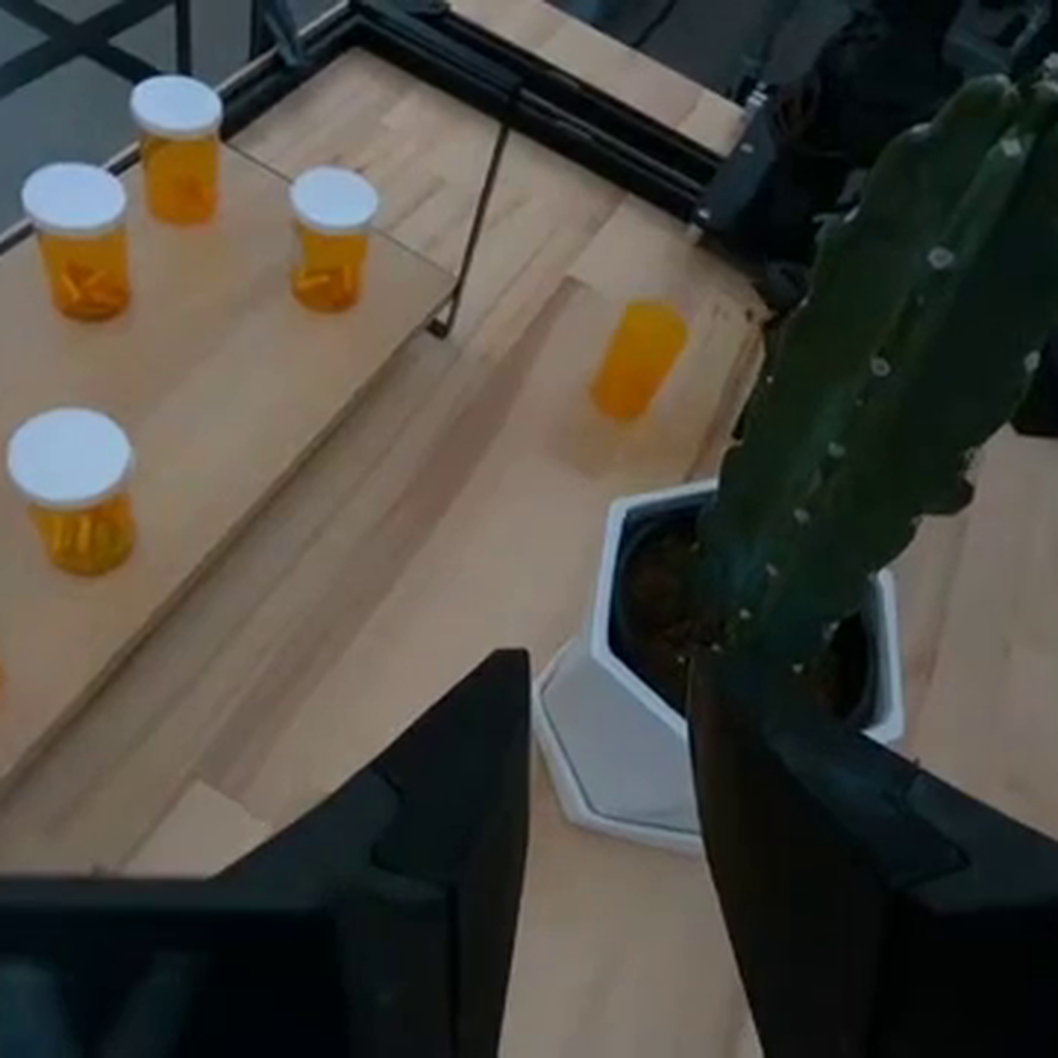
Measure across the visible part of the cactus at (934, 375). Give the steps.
Actual size ≈ 6.7 cm
Opposite edges: (797, 310), (1009, 412)
Apparent size = sqrt((1009 - 797)^2 + (412 - 310)^2) = 235 px
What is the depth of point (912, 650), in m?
0.58
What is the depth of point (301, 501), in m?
0.52
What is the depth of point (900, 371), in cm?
25.0
